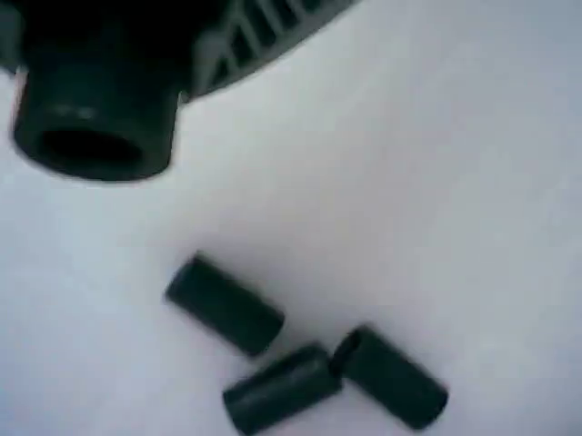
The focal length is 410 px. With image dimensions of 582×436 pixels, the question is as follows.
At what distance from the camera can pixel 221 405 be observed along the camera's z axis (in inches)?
9.87

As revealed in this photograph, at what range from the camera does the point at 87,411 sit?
0.24 meters

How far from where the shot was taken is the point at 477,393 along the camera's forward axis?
26.7 centimetres

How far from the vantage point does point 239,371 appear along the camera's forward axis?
0.843 feet

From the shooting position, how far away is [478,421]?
0.26 m

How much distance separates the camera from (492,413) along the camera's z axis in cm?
26.4

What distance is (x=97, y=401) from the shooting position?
245 mm

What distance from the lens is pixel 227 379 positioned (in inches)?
10.06

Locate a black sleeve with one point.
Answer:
(95, 127)

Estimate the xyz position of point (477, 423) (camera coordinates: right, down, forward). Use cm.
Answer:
(12.1, 13.4, 26.2)
